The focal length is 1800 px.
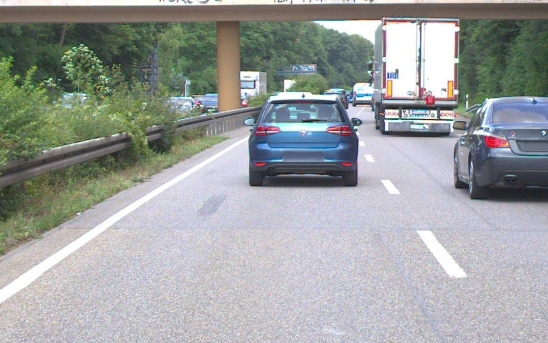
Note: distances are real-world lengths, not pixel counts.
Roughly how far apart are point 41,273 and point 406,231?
18.0ft

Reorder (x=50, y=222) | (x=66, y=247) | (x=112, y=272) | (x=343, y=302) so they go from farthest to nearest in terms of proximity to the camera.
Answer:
(x=50, y=222), (x=66, y=247), (x=112, y=272), (x=343, y=302)

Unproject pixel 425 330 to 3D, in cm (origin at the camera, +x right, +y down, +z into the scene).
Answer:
(98, 102, 1165)

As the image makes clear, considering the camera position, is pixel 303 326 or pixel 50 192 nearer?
pixel 303 326

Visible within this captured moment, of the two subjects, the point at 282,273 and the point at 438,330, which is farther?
the point at 282,273

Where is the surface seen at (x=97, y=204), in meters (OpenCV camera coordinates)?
(-2.24, 0.41, 22.99)

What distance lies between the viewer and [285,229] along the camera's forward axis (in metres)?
19.7

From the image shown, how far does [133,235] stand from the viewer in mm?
19051

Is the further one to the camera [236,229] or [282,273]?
[236,229]

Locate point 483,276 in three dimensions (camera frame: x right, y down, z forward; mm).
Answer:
(1750, 867, 15012)

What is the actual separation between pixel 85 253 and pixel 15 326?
16.7 ft

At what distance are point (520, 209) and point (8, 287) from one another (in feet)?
35.6

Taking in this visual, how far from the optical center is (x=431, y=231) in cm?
1970

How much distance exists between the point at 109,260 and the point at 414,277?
9.63 feet

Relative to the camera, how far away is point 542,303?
1314 centimetres

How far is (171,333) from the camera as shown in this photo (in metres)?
11.4

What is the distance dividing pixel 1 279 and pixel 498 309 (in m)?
4.18

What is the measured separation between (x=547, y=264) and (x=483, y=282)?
1.85 m

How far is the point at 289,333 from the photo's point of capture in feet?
37.6

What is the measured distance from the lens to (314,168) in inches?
1061

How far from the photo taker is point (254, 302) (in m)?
12.9

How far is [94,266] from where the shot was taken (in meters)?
15.6

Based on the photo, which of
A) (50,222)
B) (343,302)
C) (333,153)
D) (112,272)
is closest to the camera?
(343,302)
